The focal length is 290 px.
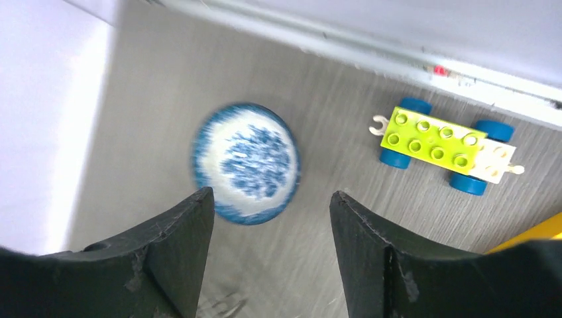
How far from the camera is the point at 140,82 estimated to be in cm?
39.2

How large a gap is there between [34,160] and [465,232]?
537 mm

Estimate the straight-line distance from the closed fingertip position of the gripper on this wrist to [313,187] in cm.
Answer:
16.8

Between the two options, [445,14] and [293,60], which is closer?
[445,14]

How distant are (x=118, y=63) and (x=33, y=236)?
29.8 cm

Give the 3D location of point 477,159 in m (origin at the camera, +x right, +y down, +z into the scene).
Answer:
(0.163, -0.002, 0.231)

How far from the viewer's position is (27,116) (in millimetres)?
368

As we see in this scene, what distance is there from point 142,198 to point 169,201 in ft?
0.16

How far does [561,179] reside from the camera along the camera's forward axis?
0.24 meters

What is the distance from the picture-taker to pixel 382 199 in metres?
0.29

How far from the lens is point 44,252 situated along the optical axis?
465 mm

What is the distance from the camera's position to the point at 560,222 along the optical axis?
22.7 cm

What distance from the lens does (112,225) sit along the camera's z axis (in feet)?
1.41

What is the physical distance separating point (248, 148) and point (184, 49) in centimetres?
16.1

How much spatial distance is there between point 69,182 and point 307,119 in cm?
39.1

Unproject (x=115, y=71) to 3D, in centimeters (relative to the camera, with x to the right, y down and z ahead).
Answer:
(-23.2, -13.1, 40.8)

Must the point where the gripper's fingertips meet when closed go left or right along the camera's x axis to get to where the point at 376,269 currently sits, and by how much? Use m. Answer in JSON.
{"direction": "right", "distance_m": 0.032}

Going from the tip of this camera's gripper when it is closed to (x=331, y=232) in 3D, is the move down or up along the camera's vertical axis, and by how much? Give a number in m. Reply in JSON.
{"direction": "down", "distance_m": 0.058}

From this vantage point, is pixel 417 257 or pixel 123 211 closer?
pixel 417 257

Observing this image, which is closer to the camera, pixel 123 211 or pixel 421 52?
pixel 421 52

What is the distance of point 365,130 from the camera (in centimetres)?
28.9

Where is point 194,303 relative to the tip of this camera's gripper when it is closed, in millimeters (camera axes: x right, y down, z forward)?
(-31, 39, -33)

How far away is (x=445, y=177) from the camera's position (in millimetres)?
266

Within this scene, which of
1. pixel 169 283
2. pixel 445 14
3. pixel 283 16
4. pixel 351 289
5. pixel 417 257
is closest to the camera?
pixel 417 257

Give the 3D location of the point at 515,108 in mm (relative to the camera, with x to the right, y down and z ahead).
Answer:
(205, -47, 244)

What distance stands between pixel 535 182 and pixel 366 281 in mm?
245

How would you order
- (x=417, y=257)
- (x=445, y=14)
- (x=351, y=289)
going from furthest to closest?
(x=445, y=14), (x=351, y=289), (x=417, y=257)
